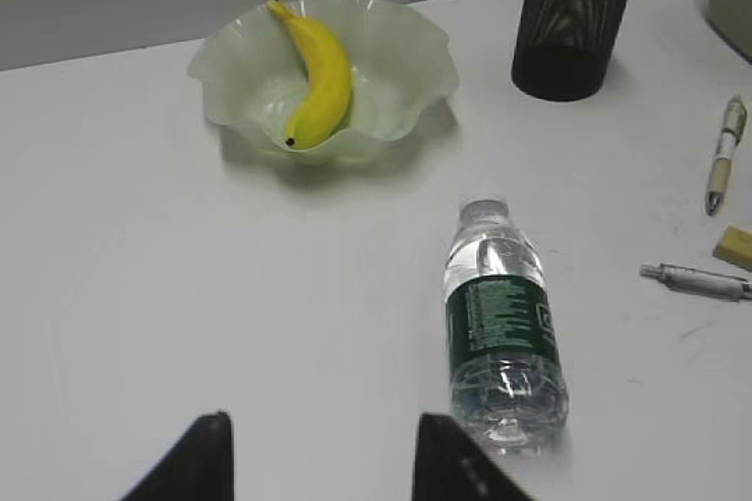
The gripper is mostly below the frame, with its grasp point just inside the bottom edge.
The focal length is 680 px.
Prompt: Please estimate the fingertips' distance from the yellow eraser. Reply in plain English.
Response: 43.2 centimeters away.

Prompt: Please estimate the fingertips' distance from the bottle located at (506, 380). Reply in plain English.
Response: 25.0 centimeters away.

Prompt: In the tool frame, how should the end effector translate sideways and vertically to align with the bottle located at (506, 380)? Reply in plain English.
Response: The gripper should go 9.7 centimeters to the right and 9.7 centimeters down.

